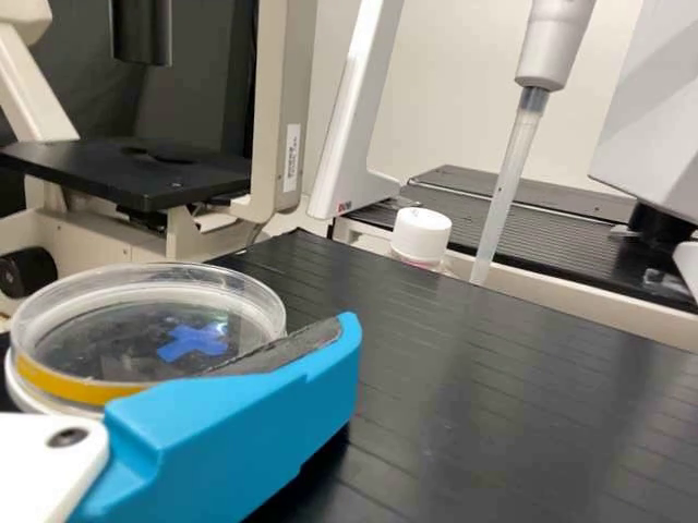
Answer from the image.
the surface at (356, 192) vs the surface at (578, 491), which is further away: the surface at (356, 192)
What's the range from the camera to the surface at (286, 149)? 405 mm
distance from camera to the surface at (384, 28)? 412 mm
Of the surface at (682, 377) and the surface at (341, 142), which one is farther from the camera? the surface at (341, 142)
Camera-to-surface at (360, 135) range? 433 mm
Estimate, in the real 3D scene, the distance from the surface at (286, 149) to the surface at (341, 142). 47 mm
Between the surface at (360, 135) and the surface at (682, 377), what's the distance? 296 mm
